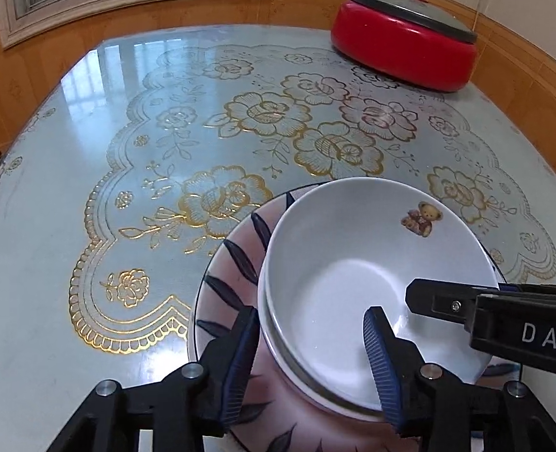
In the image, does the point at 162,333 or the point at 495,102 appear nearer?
the point at 162,333

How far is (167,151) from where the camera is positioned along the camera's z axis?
34.1cm

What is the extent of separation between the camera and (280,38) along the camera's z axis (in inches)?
24.22

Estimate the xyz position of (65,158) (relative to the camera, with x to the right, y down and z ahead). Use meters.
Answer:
(-0.295, -0.093, 0.325)

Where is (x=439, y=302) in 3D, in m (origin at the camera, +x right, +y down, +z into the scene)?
(0.078, 0.038, 0.126)

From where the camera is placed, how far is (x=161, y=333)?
0.218 m

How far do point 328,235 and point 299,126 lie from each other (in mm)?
263

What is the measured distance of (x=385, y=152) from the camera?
1.239ft

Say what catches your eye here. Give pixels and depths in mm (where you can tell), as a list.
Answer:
- red lidded pot (405, 37): 424 mm
- round glass-topped table (70, 188)

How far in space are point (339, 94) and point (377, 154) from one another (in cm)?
15.8

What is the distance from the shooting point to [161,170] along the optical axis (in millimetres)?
321

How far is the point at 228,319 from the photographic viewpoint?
0.478ft

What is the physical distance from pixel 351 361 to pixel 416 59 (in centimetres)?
52.9

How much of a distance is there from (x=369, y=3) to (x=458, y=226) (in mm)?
523

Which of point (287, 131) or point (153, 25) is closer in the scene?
point (287, 131)

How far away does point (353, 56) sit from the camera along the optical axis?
0.514 m

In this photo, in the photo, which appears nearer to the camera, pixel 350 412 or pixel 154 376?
pixel 350 412

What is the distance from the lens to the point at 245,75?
0.472m
